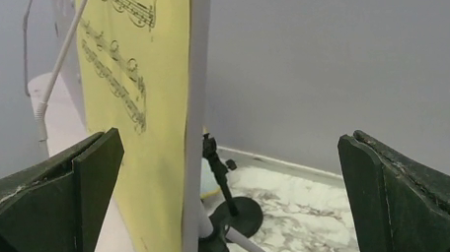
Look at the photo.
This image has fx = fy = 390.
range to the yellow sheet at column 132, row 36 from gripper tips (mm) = 65
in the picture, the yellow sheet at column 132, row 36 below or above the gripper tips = above
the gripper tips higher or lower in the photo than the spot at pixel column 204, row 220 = higher
